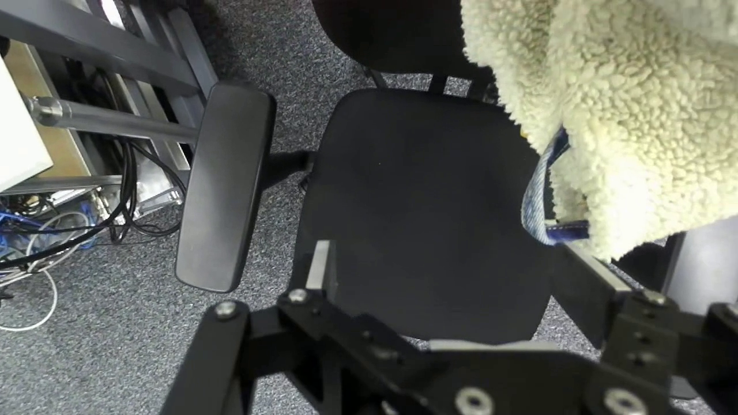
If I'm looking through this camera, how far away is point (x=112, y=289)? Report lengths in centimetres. Looks like 127 cm.
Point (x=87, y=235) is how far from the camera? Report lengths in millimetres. Estimated at 692 mm.
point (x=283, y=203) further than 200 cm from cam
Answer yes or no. no
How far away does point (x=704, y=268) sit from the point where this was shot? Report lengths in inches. I'd estimate 17 in.
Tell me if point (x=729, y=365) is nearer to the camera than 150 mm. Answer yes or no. yes
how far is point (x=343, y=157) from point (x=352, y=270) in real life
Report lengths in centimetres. I'd say 20 cm.
